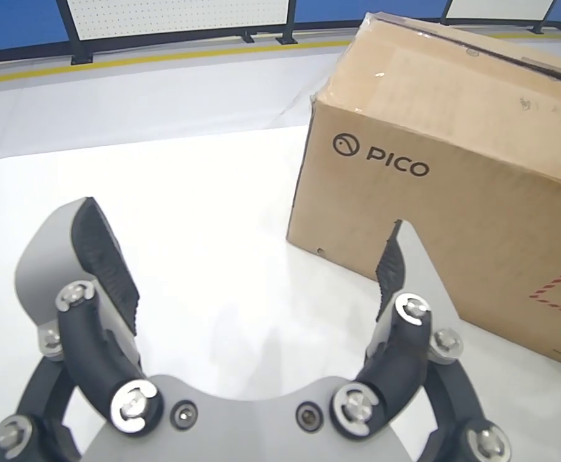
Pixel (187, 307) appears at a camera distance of 0.27 m.
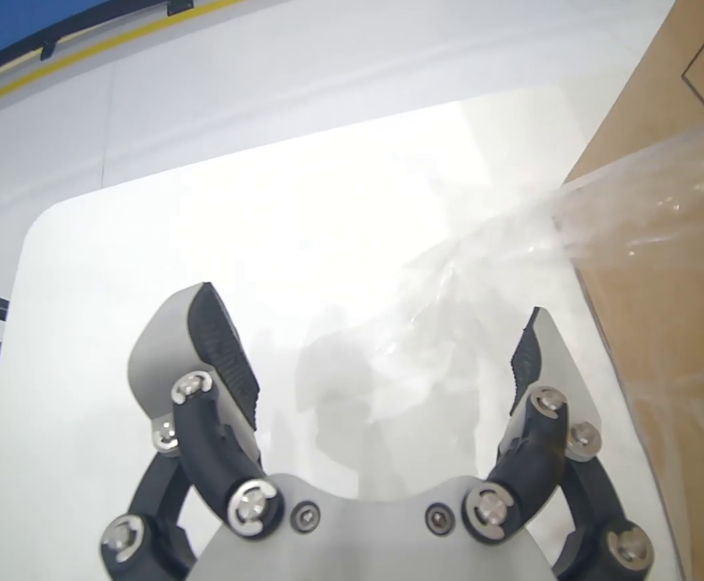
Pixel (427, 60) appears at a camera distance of 1.15 m.
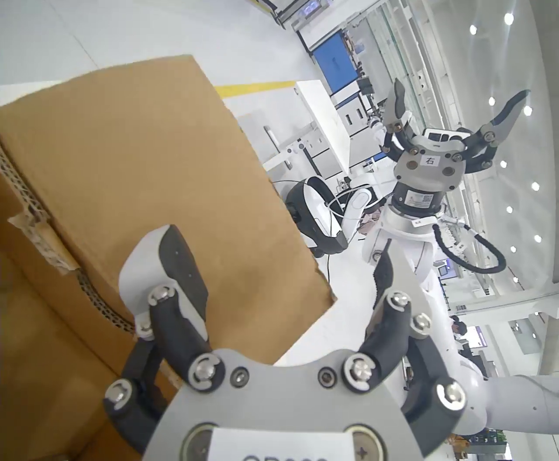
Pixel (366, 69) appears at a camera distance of 6.07 m.
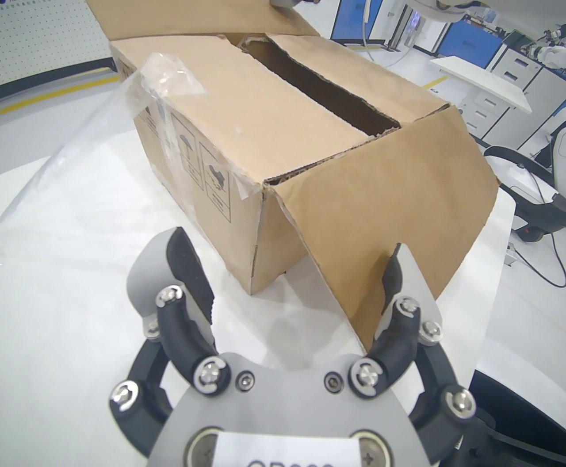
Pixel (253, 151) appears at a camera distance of 0.13 m.
